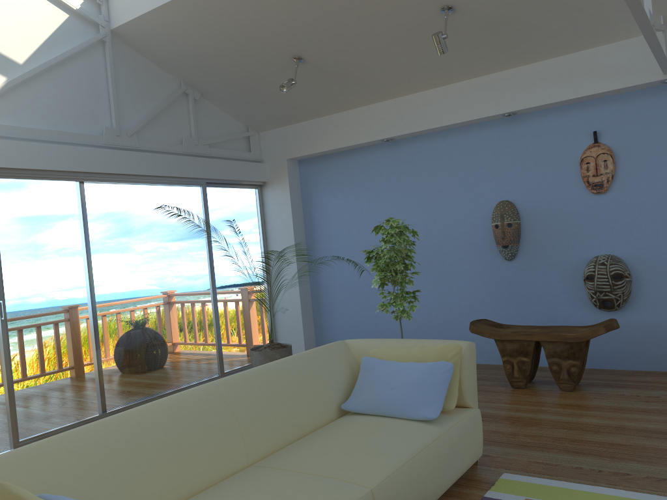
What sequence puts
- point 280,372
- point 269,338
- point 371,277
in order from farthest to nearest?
point 371,277
point 269,338
point 280,372

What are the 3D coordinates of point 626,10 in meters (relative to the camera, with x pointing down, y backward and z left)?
(-1.68, -4.04, -2.05)

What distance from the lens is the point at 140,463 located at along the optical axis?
2077 mm

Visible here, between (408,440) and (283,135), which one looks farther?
(283,135)

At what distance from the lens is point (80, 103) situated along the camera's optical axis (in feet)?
15.5

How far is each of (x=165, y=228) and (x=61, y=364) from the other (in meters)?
1.50

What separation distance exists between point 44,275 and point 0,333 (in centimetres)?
52

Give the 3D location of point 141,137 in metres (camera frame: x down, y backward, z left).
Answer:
(-1.02, -5.20, 1.73)

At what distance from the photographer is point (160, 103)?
5.41 m

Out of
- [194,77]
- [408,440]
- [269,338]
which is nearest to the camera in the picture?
[408,440]

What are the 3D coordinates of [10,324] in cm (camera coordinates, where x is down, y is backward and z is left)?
(53, -413, 231)

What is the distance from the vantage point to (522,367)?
4378mm

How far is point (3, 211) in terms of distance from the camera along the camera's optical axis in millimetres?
4148

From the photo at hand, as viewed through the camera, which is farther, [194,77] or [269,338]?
[194,77]

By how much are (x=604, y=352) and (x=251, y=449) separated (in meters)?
3.42

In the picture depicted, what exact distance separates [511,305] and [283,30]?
3.07 meters

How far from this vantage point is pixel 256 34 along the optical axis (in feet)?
15.7

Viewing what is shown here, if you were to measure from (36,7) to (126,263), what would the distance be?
2.12m

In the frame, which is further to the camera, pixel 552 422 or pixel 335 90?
pixel 335 90

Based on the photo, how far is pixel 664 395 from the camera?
154 inches

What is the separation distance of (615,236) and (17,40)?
192 inches

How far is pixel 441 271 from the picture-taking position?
18.1ft

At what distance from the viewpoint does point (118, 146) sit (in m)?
4.94
